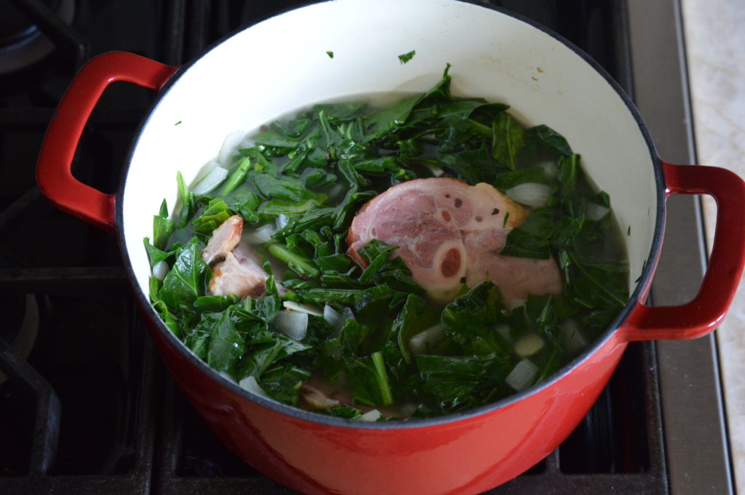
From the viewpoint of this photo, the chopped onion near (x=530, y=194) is 0.587 m away.
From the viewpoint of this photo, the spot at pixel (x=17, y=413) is 0.557 m away.
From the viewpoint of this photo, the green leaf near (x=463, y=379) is 0.513 m away.
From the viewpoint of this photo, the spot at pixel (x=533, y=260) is 0.556 m away.
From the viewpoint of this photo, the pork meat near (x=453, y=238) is 0.573 m away.
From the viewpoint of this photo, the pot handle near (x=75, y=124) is 0.500 m away.
